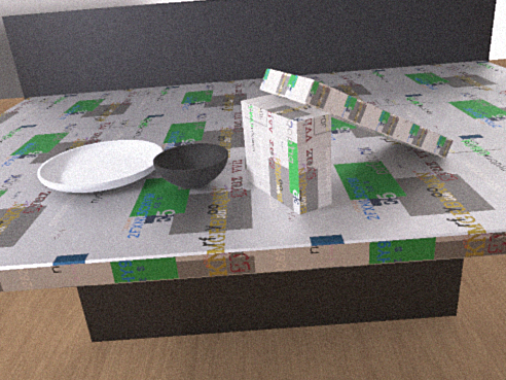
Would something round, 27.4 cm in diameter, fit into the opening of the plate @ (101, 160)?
No.
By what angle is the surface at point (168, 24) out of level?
90 degrees.
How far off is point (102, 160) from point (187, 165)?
15.9 cm.
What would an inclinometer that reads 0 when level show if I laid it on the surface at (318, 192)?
90 degrees.
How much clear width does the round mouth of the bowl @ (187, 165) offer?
9.1 cm.
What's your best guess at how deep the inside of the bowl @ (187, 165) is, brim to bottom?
3.4 cm.
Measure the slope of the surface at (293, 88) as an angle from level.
62 degrees.
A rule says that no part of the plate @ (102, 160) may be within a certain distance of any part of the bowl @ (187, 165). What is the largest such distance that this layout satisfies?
1.5 cm.
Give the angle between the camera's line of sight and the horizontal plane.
25 degrees.
